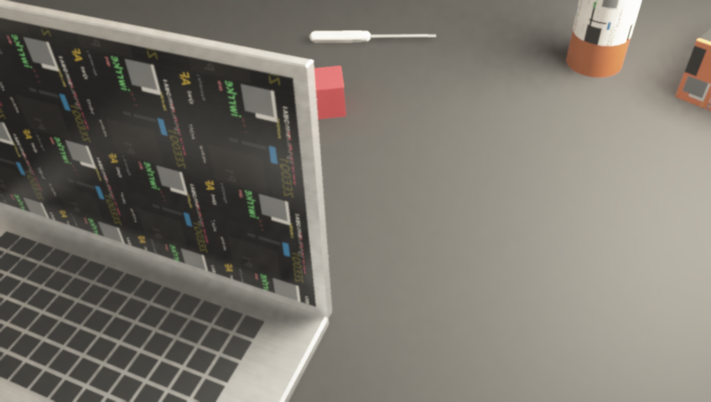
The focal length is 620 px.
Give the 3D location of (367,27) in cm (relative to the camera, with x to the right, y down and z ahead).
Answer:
(1.5, -21.9, 78.4)

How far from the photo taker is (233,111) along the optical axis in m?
0.374

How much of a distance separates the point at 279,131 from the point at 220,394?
19.3 centimetres

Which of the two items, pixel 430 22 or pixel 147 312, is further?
pixel 430 22

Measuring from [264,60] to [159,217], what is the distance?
192 millimetres

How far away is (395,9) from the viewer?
810mm

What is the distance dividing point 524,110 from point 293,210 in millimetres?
340

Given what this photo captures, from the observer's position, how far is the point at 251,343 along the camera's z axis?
45.9cm

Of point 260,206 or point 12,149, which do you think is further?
point 12,149

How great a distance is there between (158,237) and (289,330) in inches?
5.16

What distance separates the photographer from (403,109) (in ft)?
2.175

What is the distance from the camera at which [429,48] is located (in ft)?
2.431

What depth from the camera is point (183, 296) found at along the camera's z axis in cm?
49.2

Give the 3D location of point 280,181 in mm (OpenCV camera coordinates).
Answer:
(-48, -13, 396)

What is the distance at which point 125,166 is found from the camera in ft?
1.490

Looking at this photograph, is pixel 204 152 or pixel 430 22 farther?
pixel 430 22

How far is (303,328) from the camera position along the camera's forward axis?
466 mm

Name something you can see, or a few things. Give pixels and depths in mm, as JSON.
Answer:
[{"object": "block", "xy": [329, 92], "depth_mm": 636}, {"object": "screwdriver", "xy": [355, 36], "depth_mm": 752}]
